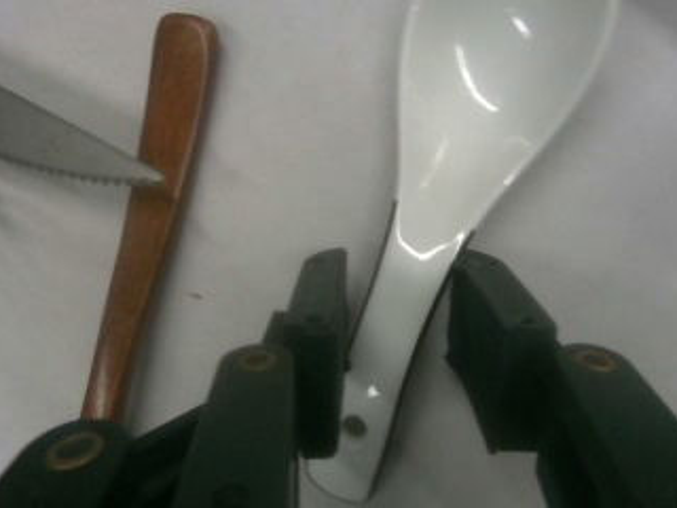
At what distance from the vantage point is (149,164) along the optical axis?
115 millimetres

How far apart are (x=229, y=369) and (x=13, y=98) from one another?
9.0cm

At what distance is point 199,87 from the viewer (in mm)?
113

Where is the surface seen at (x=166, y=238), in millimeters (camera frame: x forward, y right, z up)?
(113, -41, 4)

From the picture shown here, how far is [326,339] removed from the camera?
0.07 metres

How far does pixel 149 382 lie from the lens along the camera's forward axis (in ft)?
0.39

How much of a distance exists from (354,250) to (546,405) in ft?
0.20

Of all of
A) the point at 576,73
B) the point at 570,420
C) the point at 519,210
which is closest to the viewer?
the point at 570,420

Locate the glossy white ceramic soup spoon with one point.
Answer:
(487, 117)

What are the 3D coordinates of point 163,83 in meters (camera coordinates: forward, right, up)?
(0.115, -0.043, 0.042)

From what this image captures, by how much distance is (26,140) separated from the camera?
0.354 feet

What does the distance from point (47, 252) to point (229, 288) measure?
5.0 cm

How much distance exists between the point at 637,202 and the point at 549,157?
0.02 m

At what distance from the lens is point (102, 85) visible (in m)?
0.12

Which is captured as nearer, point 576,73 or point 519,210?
point 576,73

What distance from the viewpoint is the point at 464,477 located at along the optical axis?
10.8 cm

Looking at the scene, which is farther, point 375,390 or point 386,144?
point 386,144

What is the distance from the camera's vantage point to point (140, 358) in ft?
0.39
